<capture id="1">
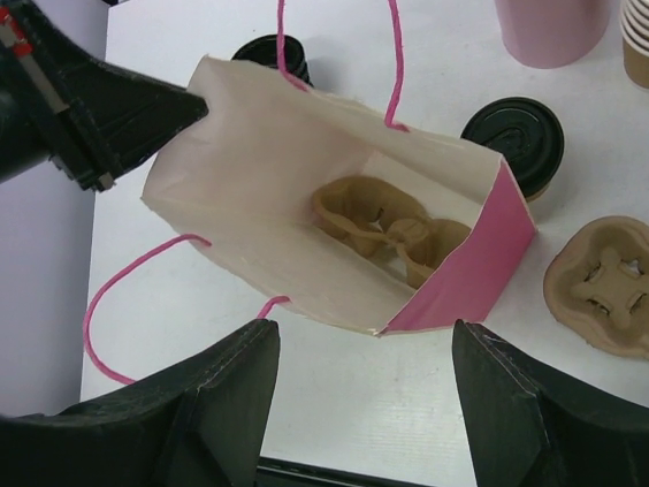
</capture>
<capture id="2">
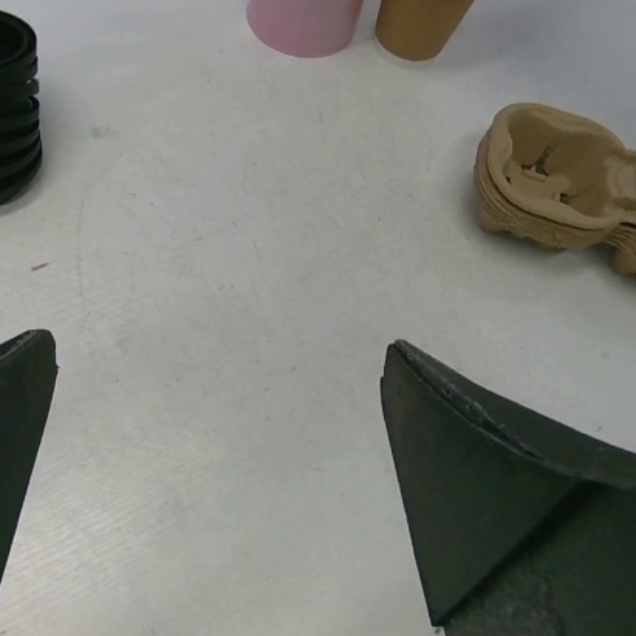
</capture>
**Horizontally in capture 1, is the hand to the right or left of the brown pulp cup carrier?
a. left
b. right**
a

